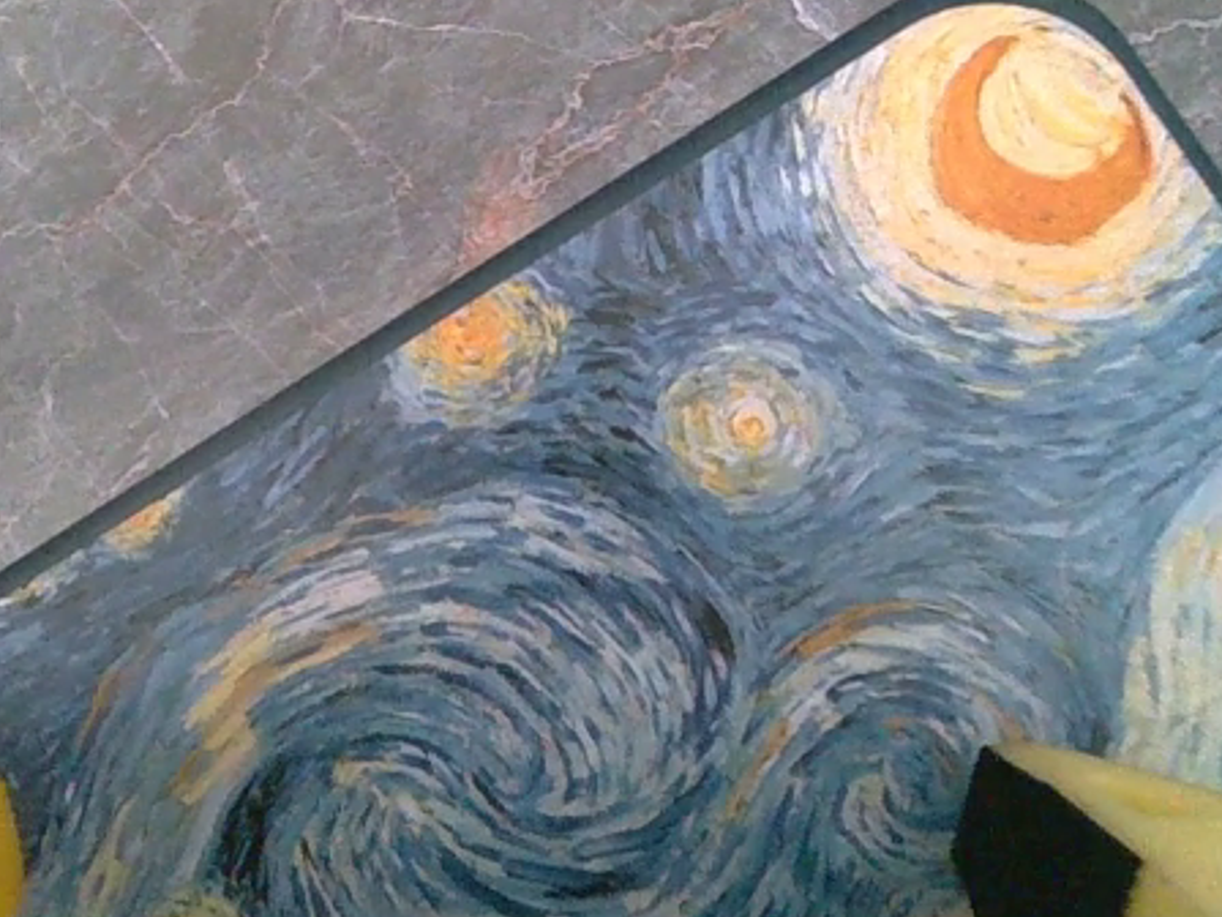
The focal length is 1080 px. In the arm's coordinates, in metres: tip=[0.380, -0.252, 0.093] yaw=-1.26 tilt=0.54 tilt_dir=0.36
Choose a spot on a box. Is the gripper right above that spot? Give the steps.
Box: pixel (705, 569)
Going straight down, the gripper lands at: (487, 787)
Error right in the picture ≈ 0.020 m
Error up in the picture ≈ 0.020 m
Picture right, in the arm's axes = (cos(yaw), sin(yaw)) = (cos(-1.26), sin(-1.26)) = (0.306, -0.952)
Picture up, in the arm's axes = (-sin(yaw), cos(yaw)) = (0.952, 0.306)
Move = error right * picture right + error up * picture up = 0.020 * (0.306, -0.952) + 0.020 * (0.952, 0.306) = (0.025, -0.013) m
New position = tip + move = (0.380, -0.252) + (0.025, -0.013) = (0.405, -0.265) m
Length of the move = sqrt(0.025^2 + (-0.013)^2) = 0.028 m
Lined up (within 0.02 m)? 0.028 >= 0.02, so no
